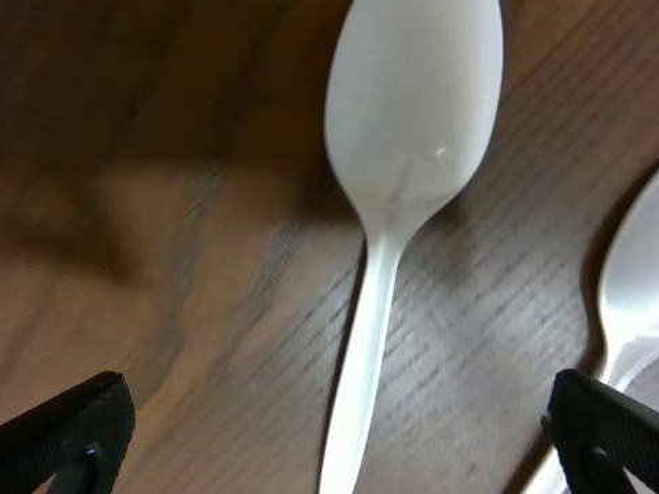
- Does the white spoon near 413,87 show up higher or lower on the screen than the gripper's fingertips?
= Higher
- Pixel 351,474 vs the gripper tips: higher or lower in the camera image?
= Lower
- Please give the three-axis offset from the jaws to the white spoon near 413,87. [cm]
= right 1.8 / up 6.2 / forward 3.1
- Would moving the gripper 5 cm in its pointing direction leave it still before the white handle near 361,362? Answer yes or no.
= No
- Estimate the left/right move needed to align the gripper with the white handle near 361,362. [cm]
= right 0.8
